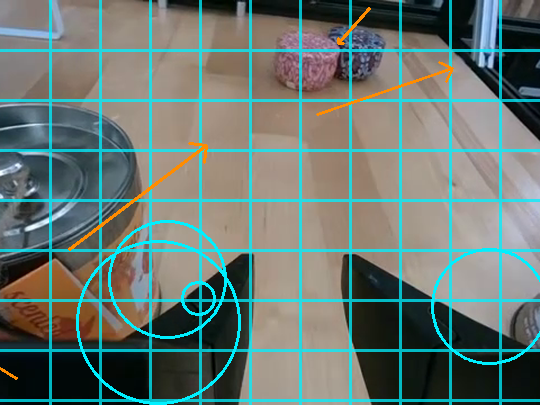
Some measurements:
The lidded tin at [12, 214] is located 8.0 cm from the end effector's fingertips.
